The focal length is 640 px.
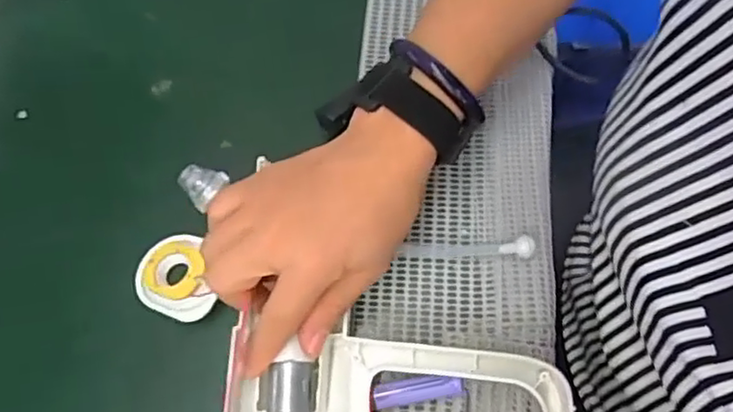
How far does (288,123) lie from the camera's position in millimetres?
487

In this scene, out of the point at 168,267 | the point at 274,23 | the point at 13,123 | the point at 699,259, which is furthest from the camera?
the point at 274,23

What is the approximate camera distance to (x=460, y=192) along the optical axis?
1.351ft

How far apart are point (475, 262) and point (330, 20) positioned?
9.75 inches

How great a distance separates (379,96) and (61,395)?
0.252 metres

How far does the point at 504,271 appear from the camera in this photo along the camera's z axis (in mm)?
387

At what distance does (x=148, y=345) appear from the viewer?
0.401 meters

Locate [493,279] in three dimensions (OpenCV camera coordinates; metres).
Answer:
(0.076, 0.044, 0.387)

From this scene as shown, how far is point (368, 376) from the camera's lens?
1.167 feet

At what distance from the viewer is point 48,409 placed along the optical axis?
38.4 cm

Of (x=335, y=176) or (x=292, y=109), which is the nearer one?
(x=335, y=176)

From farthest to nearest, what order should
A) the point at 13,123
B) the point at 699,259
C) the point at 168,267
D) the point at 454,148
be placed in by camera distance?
the point at 13,123 → the point at 168,267 → the point at 454,148 → the point at 699,259

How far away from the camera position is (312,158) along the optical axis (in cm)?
34.2

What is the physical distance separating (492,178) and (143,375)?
0.801ft

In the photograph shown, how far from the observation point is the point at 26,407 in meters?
0.383

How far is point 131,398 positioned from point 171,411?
2.6 cm

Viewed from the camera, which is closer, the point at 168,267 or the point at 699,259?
the point at 699,259

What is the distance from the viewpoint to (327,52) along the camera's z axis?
1.705 feet

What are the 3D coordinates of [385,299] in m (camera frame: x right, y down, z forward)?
(0.012, 0.056, 0.389)

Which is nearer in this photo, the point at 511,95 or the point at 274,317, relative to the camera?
the point at 274,317

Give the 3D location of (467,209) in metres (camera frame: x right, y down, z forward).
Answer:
(0.065, 0.002, 0.407)

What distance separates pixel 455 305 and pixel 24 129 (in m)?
0.312

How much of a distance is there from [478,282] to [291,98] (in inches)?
8.43
